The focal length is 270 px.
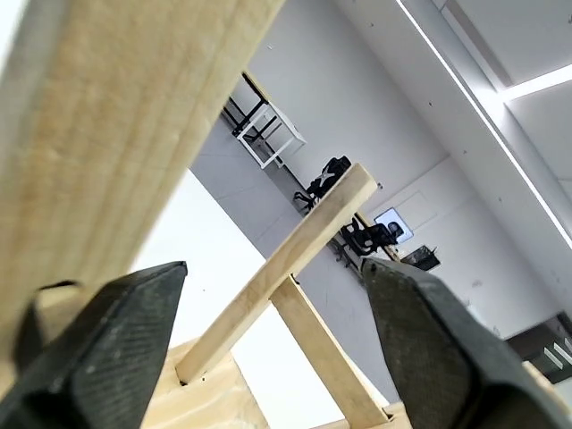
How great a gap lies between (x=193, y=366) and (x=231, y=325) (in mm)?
51

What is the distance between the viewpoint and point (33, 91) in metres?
0.06

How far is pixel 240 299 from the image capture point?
20.0cm

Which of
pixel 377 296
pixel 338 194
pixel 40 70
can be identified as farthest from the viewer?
pixel 338 194

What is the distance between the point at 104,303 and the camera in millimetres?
65

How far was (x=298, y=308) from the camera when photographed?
212 millimetres

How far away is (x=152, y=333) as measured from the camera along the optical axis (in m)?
0.08

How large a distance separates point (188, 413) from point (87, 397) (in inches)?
7.61

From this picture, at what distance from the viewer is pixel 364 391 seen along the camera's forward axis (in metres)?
0.21

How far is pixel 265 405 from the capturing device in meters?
0.28

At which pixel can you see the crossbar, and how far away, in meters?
[276,260], 0.193 meters

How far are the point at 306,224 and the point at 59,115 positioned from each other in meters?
0.14

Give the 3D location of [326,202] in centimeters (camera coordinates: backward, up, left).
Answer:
(-17.7, 2.4, -3.0)

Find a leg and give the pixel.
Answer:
[134, 134]

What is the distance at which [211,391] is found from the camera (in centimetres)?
24.0

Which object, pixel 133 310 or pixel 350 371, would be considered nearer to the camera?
pixel 133 310

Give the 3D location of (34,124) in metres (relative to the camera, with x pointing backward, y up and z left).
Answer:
(-0.066, 0.028, 0.061)

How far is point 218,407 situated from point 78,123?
0.796ft

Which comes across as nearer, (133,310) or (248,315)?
(133,310)
